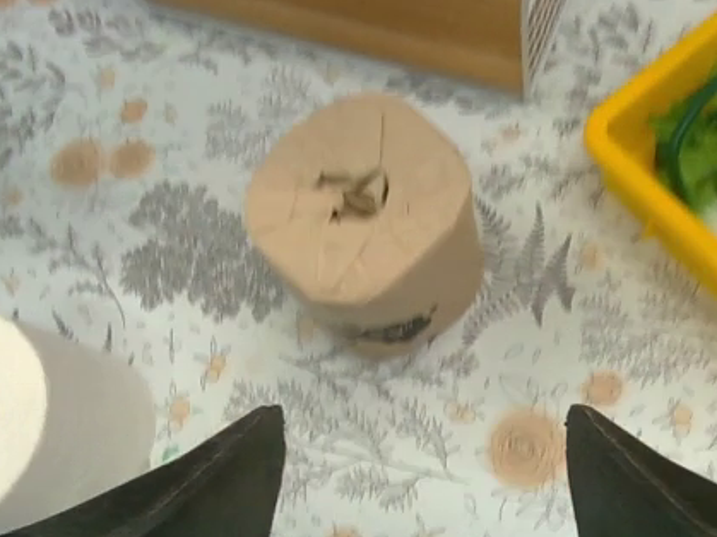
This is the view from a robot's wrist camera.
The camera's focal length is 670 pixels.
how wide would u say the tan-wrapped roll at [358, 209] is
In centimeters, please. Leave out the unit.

9.9

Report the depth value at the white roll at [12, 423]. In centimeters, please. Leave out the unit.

31.8

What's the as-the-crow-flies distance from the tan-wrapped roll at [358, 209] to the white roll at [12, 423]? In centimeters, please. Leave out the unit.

19.4

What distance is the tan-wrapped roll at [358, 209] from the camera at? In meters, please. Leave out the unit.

0.314

